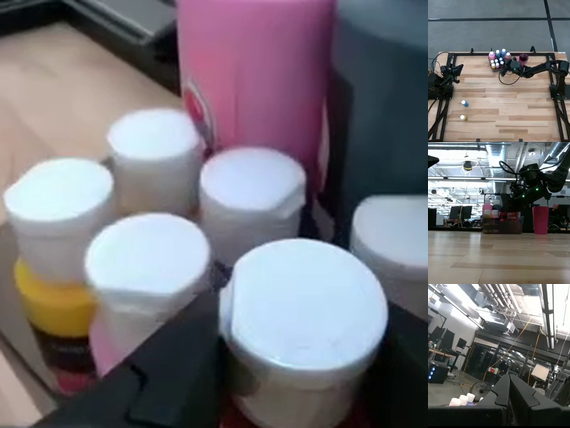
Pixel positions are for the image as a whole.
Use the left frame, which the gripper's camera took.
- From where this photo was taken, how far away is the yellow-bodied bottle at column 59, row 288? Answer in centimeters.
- 14.0 cm
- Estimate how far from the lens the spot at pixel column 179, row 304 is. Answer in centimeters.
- 11.0 cm
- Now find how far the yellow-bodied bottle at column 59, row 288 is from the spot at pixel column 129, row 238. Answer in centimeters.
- 3.1 cm
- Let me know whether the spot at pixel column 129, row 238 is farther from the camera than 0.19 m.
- Nope
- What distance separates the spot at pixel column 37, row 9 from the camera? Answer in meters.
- 0.475 m
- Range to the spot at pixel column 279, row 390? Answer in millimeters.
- 84 mm
